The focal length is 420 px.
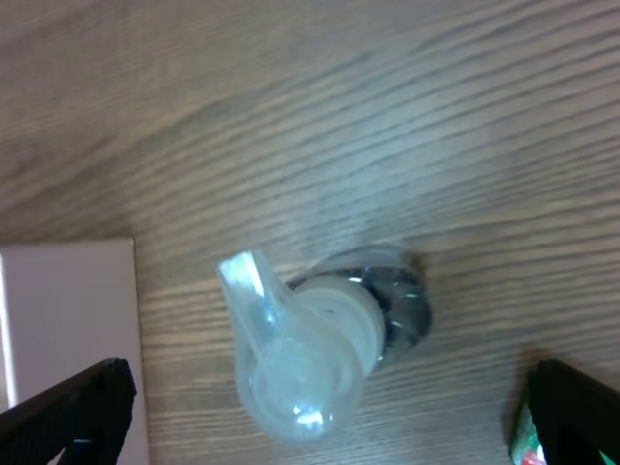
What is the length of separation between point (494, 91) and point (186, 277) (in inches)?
9.47

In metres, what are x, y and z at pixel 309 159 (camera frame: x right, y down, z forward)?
(0.000, -0.049, 0.281)

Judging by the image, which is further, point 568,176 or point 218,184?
point 218,184

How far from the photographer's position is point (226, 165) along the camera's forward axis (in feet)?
0.97

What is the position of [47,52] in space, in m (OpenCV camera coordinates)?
(-0.199, -0.137, 0.322)

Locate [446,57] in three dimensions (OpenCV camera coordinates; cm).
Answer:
(8.6, -11.0, 25.9)

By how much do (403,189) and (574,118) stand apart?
109mm

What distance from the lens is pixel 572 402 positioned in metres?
0.08

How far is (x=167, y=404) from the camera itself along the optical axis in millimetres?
312

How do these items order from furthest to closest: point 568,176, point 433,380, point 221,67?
point 221,67 → point 433,380 → point 568,176

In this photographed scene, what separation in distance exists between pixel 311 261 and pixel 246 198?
0.208 feet

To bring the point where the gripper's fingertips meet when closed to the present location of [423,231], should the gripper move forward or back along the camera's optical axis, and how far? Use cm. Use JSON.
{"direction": "forward", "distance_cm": 17.2}

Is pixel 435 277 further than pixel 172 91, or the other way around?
pixel 172 91

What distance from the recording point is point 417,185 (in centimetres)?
26.6

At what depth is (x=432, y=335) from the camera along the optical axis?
0.880 feet

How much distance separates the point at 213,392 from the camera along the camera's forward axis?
0.997 ft

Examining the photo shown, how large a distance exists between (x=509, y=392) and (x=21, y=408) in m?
0.27

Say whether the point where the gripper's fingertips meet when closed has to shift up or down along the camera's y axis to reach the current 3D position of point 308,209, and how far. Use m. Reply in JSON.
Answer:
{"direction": "up", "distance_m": 0.050}

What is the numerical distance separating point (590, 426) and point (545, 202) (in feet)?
0.68

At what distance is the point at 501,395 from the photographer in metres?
0.26

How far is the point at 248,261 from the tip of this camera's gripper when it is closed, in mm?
37

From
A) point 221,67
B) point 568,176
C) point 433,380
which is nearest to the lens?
point 568,176

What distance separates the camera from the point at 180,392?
1.016 feet

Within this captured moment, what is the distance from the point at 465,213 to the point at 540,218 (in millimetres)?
44

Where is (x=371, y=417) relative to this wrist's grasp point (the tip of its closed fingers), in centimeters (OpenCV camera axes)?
(3.8, 9.0, 18.4)

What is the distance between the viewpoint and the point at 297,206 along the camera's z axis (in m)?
0.28

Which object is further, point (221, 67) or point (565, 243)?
point (221, 67)
